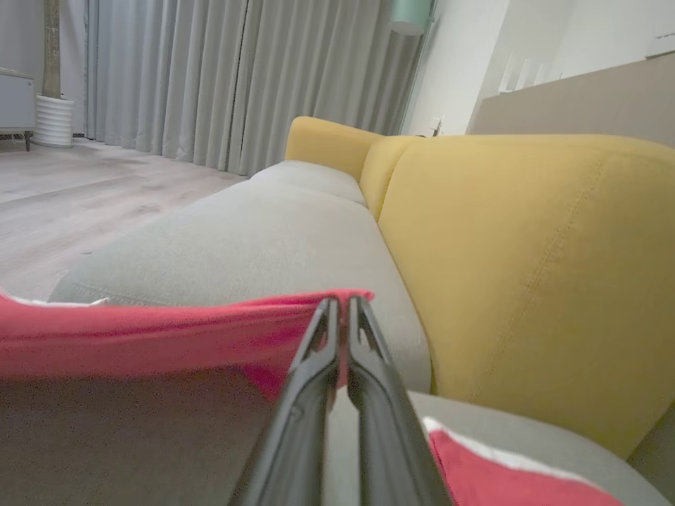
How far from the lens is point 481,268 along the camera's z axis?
0.483 meters

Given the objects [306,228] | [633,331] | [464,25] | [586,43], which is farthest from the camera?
[464,25]

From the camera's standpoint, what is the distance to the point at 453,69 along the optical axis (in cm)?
201.2

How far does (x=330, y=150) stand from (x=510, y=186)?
222.1 centimetres

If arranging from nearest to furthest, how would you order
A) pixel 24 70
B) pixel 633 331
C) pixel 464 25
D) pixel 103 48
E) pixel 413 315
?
pixel 633 331
pixel 413 315
pixel 464 25
pixel 24 70
pixel 103 48

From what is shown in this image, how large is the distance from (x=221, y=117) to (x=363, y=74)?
1365 millimetres

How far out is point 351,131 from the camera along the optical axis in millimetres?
2590

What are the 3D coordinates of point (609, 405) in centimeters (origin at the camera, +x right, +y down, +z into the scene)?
(35.7, 19.8, 42.7)

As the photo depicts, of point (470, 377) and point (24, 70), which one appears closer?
point (470, 377)

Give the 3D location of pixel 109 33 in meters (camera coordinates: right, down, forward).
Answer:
(-2.015, -1.942, 3.147)

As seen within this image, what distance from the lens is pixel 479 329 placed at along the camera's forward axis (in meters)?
0.455

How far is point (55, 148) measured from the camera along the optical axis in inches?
106.17

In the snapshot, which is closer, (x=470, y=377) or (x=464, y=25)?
(x=470, y=377)

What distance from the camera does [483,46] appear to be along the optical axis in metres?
1.615

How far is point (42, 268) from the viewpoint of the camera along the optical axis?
1.064 meters

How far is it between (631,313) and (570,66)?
1.359 metres

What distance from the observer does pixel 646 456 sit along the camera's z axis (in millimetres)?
452

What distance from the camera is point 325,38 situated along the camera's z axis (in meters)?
3.167

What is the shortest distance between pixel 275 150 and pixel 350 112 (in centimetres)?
79.6

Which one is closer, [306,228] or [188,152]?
[306,228]

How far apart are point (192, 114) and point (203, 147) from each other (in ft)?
0.989

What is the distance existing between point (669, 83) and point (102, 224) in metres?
1.845

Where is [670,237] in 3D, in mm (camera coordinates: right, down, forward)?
(361, -17, 364)
